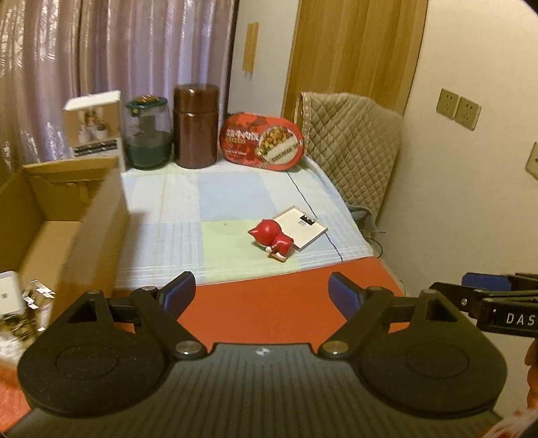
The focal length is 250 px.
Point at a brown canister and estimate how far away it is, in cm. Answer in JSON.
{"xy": [195, 101], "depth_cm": 50.3}
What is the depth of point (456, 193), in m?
0.64
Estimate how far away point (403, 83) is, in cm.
71.9
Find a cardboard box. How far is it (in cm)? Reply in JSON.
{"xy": [92, 117], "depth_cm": 42.1}
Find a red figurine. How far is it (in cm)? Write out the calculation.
Location: (268, 233)
Edges: (258, 224), (287, 253)
Apparent size = sqrt((287 - 258)**2 + (253 - 224)**2) = 41 px
Real size ~ 6.5 cm
Distance = focal length * real size / apparent size = 250 * 6.5 / 41 = 39.6 cm
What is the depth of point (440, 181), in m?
0.70
